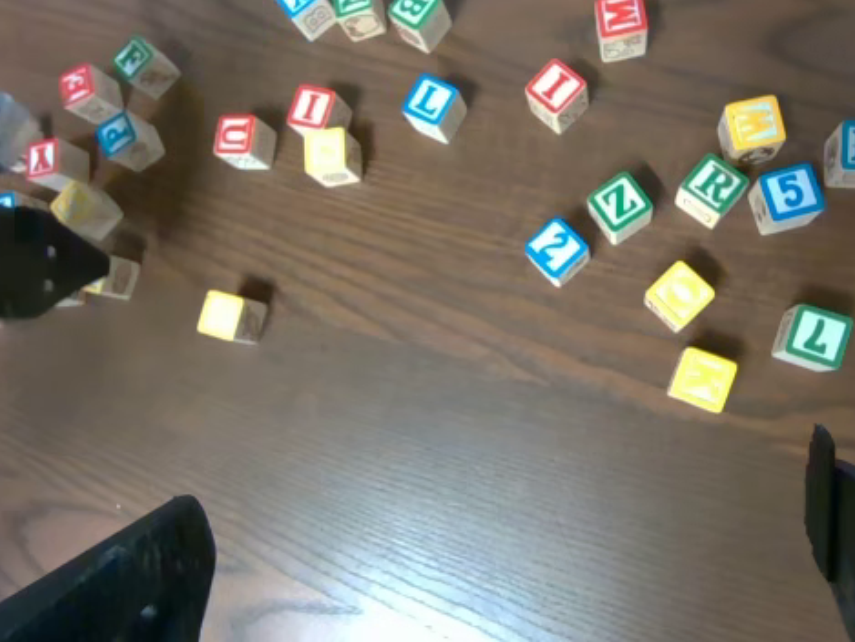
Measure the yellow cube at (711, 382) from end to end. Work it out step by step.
Actual span ~ 3.1 cm
Opposite edges: (677, 369), (730, 390)
Apparent span = sqrt((730 - 677)**2 + (390 - 369)**2) = 57 px
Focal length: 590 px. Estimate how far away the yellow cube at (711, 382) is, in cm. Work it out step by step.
Distance from the camera = focal length * actual span / apparent span = 590 * 3.1 / 57 = 32.1 cm
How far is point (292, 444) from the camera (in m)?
0.419
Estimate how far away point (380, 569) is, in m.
0.393
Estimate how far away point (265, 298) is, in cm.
44.1
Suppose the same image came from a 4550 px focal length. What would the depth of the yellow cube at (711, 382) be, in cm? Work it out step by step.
Distance from the camera = focal length * actual span / apparent span = 4550 * 3.1 / 57 = 247.5 cm
